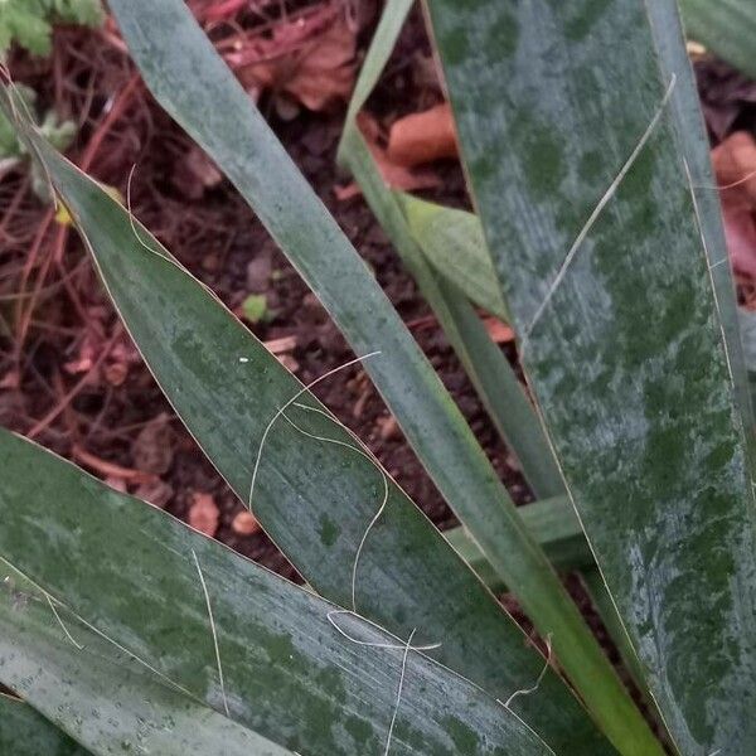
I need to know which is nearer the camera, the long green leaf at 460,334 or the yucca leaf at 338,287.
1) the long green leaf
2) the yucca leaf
2
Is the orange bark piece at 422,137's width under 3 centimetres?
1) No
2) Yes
2
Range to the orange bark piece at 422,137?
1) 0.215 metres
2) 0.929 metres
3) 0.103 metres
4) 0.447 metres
4
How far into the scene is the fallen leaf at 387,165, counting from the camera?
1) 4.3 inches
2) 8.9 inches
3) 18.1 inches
3
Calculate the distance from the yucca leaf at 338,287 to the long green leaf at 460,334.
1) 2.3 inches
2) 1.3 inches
1
